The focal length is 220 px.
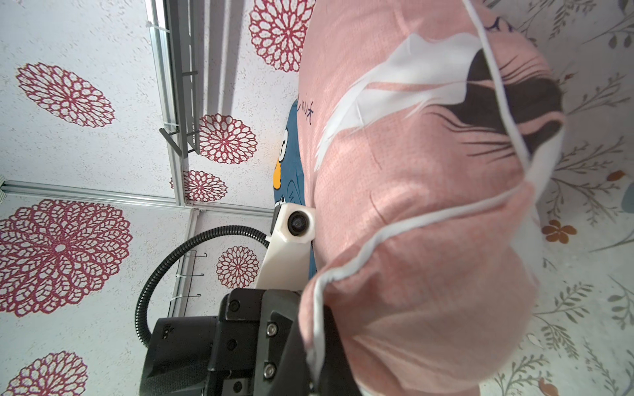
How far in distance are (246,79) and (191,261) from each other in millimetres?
660

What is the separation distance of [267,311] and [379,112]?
0.455 feet

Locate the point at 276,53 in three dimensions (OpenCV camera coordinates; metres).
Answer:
(-0.090, -0.311, 0.525)

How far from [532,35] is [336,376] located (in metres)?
0.31

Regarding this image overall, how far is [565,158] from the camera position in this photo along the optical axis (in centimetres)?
18.1

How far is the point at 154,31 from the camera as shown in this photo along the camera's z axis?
0.43m

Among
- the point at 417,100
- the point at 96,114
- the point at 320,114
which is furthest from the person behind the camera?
the point at 96,114

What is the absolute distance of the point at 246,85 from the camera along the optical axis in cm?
58.0

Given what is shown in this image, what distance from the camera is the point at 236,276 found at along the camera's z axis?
0.91 meters

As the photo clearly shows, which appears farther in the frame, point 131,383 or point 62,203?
point 62,203

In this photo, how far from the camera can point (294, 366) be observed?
2.50 inches

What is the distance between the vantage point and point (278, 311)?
0.14 m

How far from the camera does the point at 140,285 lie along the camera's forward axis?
0.78 m

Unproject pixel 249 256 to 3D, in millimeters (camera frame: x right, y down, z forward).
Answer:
(-285, 253, 972)

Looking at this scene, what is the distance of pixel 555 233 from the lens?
7.15 inches

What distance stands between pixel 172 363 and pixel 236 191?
2.673 feet

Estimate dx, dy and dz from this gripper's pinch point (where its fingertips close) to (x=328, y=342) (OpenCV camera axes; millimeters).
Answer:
(4, -6, -23)

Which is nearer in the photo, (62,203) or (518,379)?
(518,379)

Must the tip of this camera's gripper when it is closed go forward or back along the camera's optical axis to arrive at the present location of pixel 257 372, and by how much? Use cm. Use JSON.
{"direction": "forward", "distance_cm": 4.4}

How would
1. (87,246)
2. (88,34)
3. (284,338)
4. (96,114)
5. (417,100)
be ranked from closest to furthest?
(417,100) → (284,338) → (88,34) → (96,114) → (87,246)

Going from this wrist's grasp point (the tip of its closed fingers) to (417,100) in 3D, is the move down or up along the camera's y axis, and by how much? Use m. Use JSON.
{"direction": "up", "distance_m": 0.094}

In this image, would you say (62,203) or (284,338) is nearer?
(284,338)

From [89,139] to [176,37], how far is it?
533mm

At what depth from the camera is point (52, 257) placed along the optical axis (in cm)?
72.2

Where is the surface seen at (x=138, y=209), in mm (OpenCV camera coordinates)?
(-703, 57, 886)

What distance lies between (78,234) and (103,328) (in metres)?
0.32

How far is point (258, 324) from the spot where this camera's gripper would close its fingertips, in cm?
8.9
